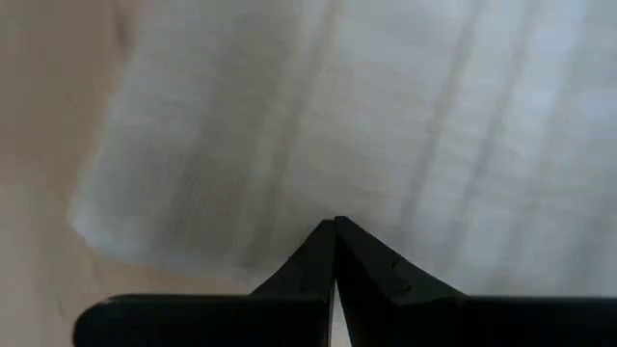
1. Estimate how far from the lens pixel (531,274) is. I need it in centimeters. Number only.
13.7
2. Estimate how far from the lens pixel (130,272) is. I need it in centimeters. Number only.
11.6
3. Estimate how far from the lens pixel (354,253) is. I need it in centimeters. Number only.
7.8
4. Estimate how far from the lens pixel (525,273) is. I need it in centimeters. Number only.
13.6
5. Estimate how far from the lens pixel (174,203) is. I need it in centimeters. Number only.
11.5
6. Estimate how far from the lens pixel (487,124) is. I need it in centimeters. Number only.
12.7
